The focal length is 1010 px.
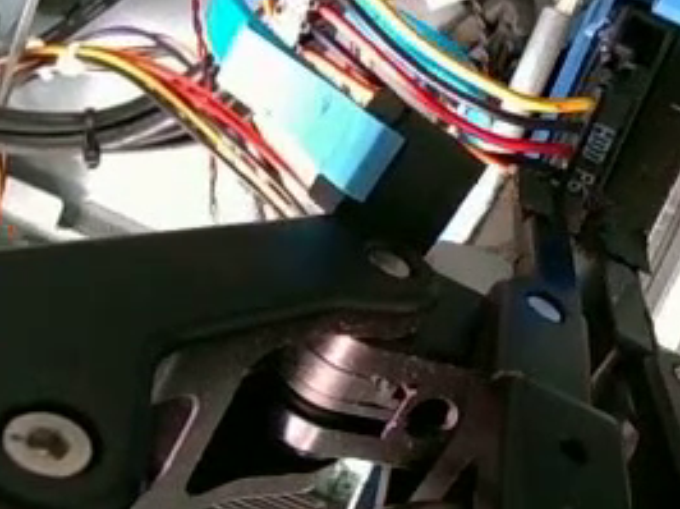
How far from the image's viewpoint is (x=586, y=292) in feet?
0.451

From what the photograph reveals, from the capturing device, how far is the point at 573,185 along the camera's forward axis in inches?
6.46

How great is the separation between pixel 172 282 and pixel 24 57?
0.204 m

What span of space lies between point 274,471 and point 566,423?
0.035 metres

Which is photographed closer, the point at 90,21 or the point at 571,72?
the point at 571,72

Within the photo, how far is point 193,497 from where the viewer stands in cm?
10.9

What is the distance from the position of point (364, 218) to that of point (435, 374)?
22mm

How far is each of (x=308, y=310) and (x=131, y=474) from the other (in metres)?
0.033

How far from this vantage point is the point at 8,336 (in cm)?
8.1

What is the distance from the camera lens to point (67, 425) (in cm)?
7.4

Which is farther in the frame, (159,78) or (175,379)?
(159,78)

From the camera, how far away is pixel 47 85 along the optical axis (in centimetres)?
33.5

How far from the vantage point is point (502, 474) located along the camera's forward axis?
86 mm

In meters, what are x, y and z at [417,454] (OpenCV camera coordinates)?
(0.009, 0.023, 0.115)

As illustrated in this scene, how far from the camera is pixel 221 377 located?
0.315 ft

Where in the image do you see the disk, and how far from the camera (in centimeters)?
(663, 37), 16.0 centimeters

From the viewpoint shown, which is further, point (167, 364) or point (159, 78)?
point (159, 78)

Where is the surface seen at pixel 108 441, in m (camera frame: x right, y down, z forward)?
(-0.016, 0.013, 0.074)
